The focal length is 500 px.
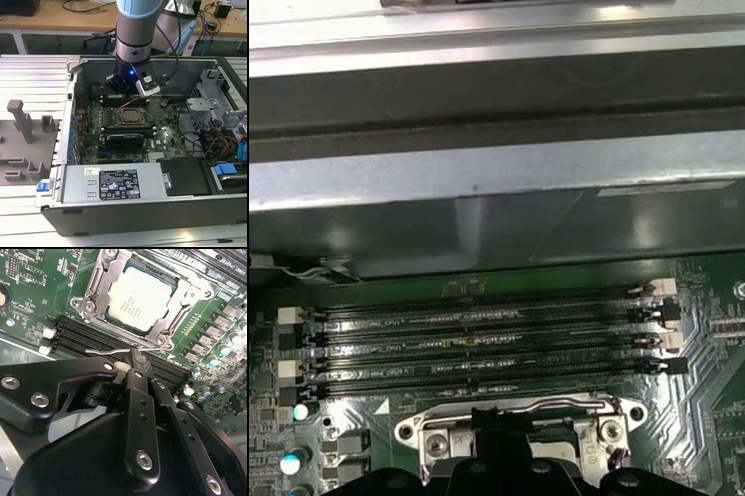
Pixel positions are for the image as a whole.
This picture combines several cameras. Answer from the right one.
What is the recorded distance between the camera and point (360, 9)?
255 mm

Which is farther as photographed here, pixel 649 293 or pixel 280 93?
pixel 649 293

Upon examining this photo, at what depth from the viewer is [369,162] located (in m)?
0.07

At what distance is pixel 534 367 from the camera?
0.686 feet

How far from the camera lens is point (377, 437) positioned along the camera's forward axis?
7.97 inches

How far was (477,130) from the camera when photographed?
6.8 centimetres

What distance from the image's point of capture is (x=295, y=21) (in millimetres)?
249

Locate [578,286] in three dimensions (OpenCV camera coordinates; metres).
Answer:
(0.035, 0.016, 0.216)

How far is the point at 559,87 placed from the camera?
6.8cm

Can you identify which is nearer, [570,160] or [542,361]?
[570,160]

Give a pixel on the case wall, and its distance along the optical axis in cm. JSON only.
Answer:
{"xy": [448, 174], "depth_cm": 6.6}

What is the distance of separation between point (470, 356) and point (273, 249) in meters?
0.09

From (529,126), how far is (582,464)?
0.548 ft

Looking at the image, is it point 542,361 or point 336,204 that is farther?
point 542,361

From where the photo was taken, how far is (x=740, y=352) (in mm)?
216

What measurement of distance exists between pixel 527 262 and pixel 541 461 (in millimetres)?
103

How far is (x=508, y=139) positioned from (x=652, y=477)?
8.4 centimetres

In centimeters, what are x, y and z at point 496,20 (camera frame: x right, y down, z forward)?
(-0.1, -12.0, 26.0)
